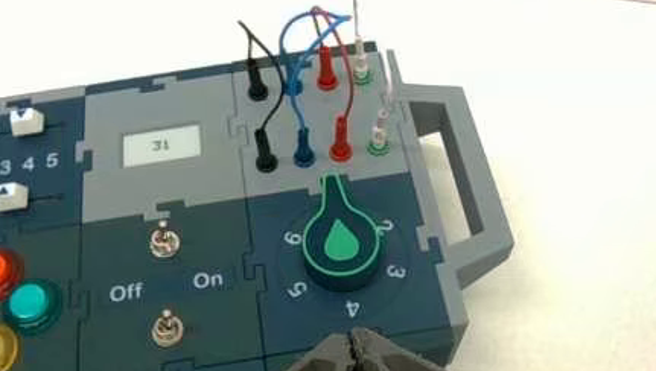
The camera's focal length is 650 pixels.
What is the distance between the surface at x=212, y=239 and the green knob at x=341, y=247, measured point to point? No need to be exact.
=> about 3 inches
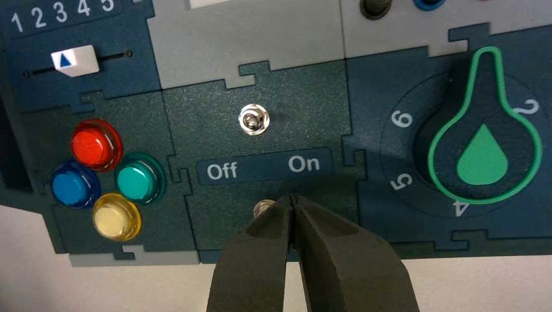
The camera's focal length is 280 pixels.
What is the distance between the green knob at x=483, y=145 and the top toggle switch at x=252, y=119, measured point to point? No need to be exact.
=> about 4 inches
